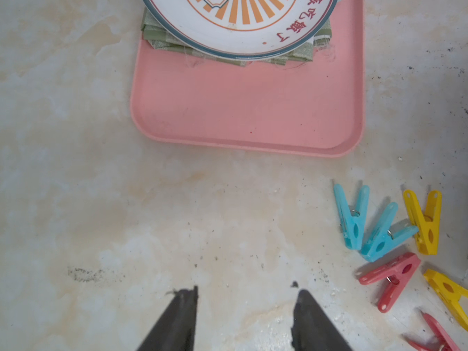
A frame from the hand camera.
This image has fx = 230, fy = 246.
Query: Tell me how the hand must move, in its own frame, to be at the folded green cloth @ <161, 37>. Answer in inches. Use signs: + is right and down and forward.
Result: -3, -3, 7
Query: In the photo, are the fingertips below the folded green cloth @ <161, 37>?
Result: yes
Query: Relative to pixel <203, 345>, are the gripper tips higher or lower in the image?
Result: higher
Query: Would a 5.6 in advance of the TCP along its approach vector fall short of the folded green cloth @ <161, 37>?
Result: yes
